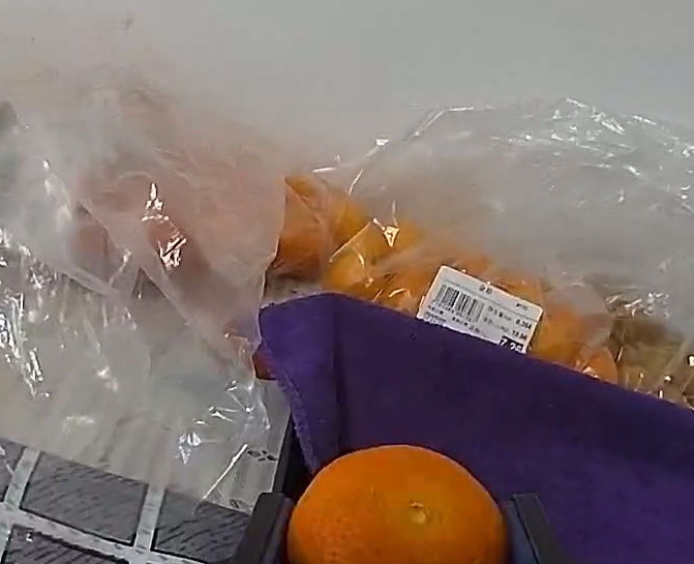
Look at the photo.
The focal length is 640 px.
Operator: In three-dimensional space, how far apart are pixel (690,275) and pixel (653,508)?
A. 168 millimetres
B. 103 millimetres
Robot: A.
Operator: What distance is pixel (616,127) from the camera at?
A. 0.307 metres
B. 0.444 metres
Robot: A.
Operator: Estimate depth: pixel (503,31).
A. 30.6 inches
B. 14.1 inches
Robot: B.
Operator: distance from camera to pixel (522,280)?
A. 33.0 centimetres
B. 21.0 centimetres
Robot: A.
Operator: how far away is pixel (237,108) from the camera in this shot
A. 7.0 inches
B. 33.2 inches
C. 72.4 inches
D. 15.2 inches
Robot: D.
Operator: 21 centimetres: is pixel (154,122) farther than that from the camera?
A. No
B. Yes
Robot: B.
